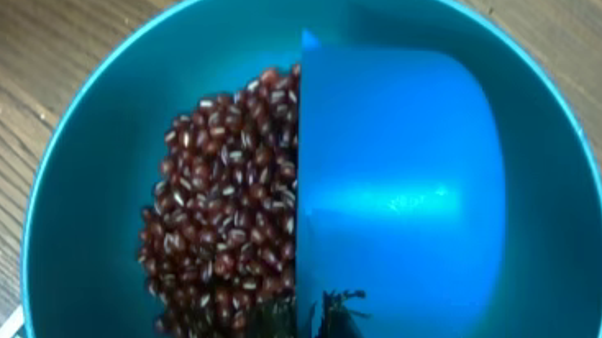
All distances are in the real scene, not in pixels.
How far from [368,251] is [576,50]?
0.210 metres

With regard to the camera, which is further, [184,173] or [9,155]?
[9,155]

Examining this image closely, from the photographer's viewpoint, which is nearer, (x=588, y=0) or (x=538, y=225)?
(x=538, y=225)

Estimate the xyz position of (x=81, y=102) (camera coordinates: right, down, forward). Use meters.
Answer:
(-0.061, -0.019, 0.148)

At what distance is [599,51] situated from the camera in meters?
0.263

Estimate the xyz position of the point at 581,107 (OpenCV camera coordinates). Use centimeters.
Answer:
(14.2, -3.1, 26.2)

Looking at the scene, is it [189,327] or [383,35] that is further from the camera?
[189,327]

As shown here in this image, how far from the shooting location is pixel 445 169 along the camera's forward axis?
115 mm

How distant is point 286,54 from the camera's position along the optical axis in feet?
0.614

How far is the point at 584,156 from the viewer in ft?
0.503

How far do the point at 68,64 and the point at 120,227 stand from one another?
0.102 metres

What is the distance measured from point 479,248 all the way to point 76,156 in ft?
0.375

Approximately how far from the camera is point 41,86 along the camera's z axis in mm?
248

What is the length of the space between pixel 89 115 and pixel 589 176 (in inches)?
5.78

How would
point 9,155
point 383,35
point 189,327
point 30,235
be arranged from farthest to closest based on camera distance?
point 9,155, point 189,327, point 383,35, point 30,235

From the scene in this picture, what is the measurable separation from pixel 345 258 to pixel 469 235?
0.092ft

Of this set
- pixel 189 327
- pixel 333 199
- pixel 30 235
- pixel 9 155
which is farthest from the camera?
pixel 9 155

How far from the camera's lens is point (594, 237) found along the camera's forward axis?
0.157 metres

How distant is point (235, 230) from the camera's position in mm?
192

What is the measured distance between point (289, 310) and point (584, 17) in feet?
0.823

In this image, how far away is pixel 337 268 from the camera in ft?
0.370

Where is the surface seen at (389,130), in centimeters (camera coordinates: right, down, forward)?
(2.0, -0.9, 11.6)

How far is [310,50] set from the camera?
130 millimetres
